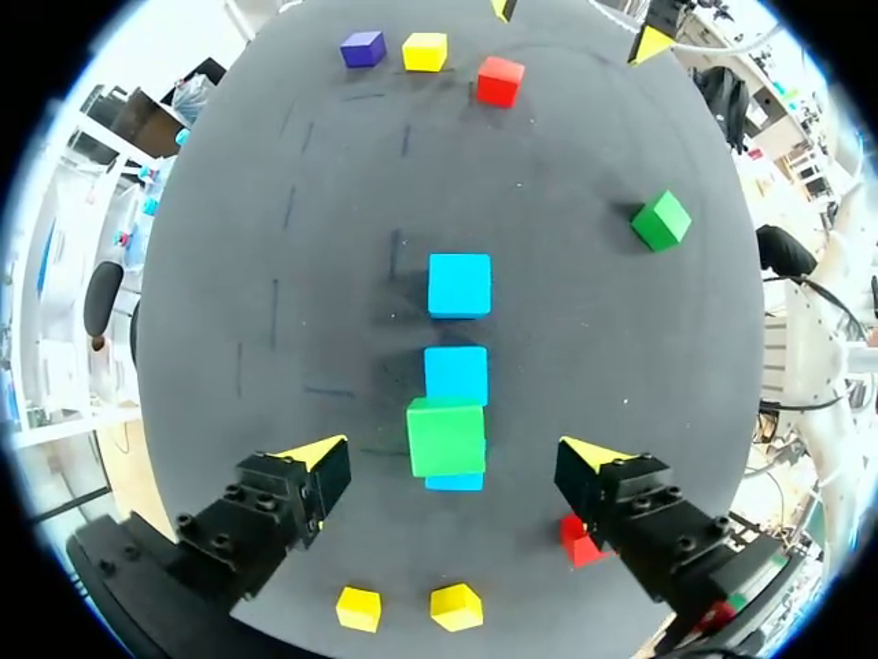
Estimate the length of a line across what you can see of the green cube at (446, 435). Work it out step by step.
Real size ≈ 3.0 cm
Opposite edges: (409, 438), (483, 433)
Apparent size = √((483 − 409)² + (438 − 433)²) = 74 px
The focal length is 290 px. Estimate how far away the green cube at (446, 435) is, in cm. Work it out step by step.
Distance from the camera = focal length × real size ÷ apparent size = 290 × 3.0 ÷ 74 = 11.8 cm
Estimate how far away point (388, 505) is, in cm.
16.6
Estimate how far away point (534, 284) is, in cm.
17.0
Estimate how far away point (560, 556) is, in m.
0.17
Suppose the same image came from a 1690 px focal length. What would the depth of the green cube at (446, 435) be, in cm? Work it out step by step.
Distance from the camera = focal length × real size ÷ apparent size = 1690 × 3.0 ÷ 74 = 68.5 cm
